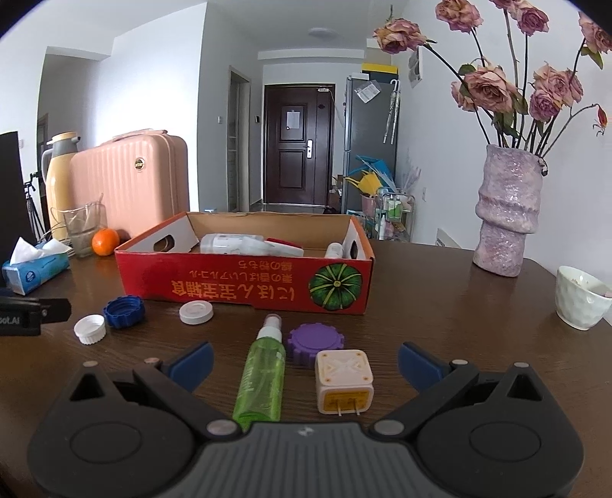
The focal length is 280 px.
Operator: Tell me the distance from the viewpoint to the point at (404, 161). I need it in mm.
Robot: Maybe 2364 mm.
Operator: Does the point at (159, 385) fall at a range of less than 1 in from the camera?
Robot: no
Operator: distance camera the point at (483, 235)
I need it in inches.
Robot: Approximately 19.1 in.
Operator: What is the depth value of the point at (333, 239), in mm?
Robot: That's 529 mm.
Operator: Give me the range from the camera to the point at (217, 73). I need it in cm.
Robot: Roughly 253.8 cm from the viewpoint.
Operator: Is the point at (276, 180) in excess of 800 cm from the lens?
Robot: no
